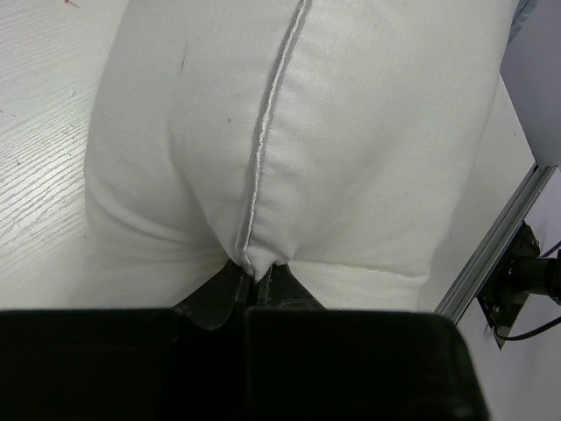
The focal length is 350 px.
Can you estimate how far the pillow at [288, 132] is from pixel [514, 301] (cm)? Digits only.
64.1
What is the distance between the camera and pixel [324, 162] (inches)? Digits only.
5.9
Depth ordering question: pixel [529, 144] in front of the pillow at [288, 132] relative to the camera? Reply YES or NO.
NO.
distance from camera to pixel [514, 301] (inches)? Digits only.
23.5
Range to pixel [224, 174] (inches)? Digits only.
5.7
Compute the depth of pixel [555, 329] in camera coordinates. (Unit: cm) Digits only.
67.7
